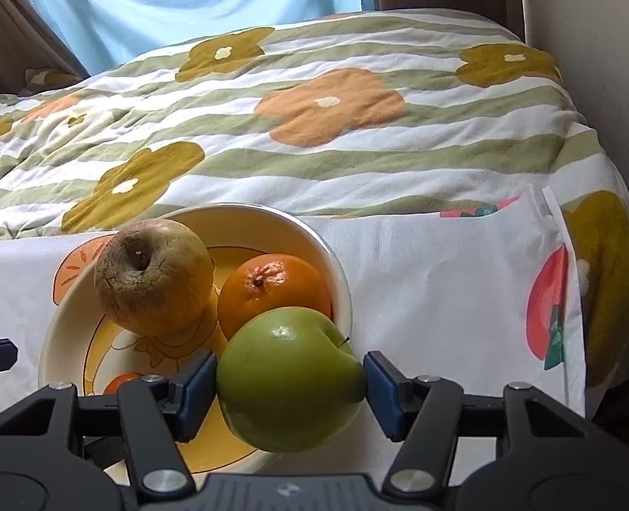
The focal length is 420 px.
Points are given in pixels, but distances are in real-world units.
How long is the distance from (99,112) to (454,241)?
104.2 centimetres

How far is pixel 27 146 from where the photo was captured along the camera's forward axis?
3.131ft

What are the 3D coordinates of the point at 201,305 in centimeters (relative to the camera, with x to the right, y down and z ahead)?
(-6.5, 2.9, 23.4)

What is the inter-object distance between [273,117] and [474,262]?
0.595 m

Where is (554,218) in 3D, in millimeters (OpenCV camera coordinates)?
(150, -23, 232)

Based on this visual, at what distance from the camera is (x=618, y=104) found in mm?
679

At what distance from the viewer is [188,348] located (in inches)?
9.66

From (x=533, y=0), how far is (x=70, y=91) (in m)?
1.470

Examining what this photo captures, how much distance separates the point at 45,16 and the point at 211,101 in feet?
3.779

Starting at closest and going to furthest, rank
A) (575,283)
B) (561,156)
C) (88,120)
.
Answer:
1. (575,283)
2. (561,156)
3. (88,120)

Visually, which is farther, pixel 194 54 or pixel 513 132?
pixel 194 54

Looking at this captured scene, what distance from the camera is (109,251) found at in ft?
0.732

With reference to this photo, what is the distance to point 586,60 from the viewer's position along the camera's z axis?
2.498 feet

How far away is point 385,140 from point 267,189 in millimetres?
209

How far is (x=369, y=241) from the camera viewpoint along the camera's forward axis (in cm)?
28.6

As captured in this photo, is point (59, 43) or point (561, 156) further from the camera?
point (59, 43)

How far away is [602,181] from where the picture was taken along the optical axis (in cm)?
46.4

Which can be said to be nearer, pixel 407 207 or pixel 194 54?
pixel 407 207

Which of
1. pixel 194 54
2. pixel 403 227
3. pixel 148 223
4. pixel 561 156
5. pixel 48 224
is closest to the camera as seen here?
pixel 148 223

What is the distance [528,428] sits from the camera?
0.070m

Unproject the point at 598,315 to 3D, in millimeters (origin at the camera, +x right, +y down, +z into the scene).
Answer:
(333, 68, 406)

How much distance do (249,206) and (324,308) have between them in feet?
0.327

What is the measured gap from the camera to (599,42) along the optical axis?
683mm
